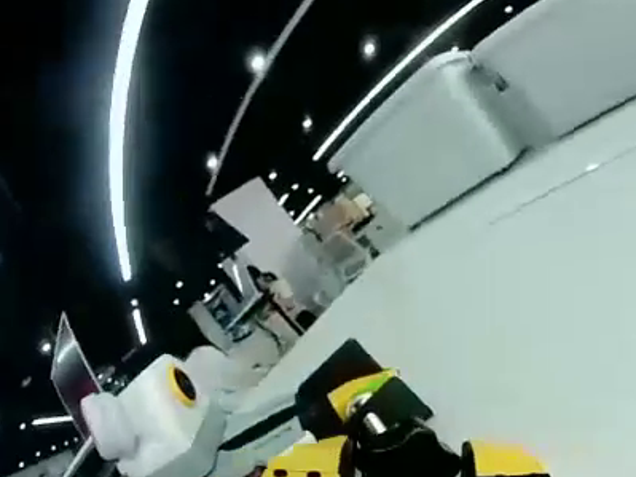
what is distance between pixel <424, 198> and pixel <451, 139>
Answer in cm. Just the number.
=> 17.2
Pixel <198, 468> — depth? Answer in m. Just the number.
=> 0.145
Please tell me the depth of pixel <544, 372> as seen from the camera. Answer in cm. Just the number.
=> 11.4
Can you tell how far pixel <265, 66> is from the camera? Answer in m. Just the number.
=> 3.081
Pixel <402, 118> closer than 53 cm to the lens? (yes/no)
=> No
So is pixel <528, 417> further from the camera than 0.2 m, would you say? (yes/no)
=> No
